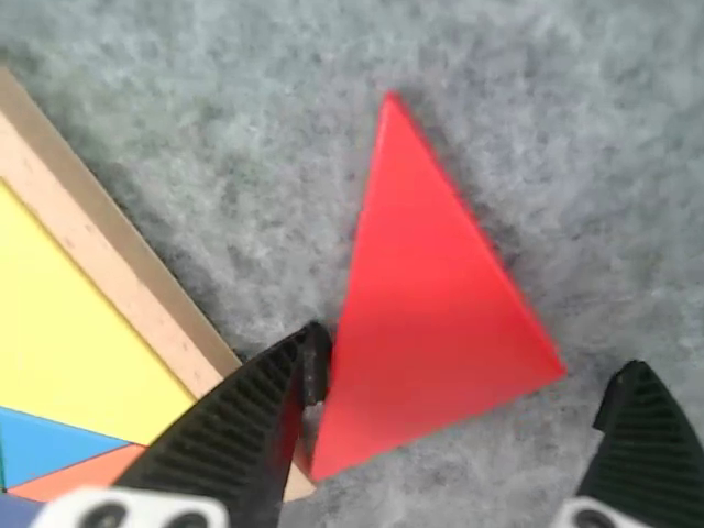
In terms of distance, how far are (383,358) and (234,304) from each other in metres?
0.035

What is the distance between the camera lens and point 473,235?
90mm

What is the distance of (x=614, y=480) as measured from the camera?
3.17 inches

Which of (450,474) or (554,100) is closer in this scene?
(554,100)

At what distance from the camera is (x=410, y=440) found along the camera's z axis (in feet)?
0.389

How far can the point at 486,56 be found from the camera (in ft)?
0.270

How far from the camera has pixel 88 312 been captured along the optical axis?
10.3 centimetres

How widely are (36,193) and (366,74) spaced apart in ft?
0.207

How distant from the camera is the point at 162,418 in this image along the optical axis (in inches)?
4.61

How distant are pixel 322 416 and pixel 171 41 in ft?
0.278

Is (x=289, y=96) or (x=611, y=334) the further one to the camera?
(x=611, y=334)

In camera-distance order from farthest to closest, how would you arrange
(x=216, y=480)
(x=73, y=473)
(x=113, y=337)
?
(x=73, y=473) > (x=113, y=337) > (x=216, y=480)

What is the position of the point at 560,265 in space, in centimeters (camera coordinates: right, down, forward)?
(4.0, 0.0, 10.0)

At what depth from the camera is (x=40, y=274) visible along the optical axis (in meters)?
0.099

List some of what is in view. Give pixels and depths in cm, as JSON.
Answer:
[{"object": "red triangle", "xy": [429, 331], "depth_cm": 10.3}]

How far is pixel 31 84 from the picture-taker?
8.9cm

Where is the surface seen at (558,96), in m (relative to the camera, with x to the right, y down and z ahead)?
(0.033, -0.029, 0.084)

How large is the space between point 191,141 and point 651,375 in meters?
0.099
